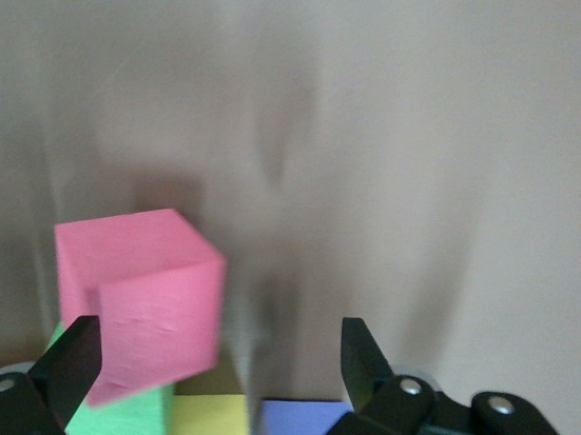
Looking through the back of a transparency of this image, is the blue block near (x=284, y=416) on the right or left of the green block near (x=143, y=413)?
(A) right
(B) left
(B)
If the photo is rotated 90 degrees clockwise, which ends up farther right: the pink block near (x=141, y=271) or the green block near (x=143, y=413)?
(A) the green block
(B) the pink block
(B)
Were the photo printed and hung upside down on a wall, which of the pink block near (x=141, y=271) or the green block near (x=143, y=413) would be seen nearer the floor?
(A) the green block
(B) the pink block
(B)
Which side edge, left or right, could the pink block near (x=141, y=271) reach with the shorter sideways trip?
(A) right
(B) left
(B)
If a portrait-mode effect kept the foreground crisp and blurred the background, which of the blue block near (x=284, y=416) or the pink block near (x=141, y=271) would end up blurrier?
(A) the pink block
(B) the blue block
(B)
If the pink block near (x=141, y=271) were nudged slightly rightward in the image, would it get farther sideways from the blue block near (x=284, y=416)?
(A) no
(B) yes
(A)
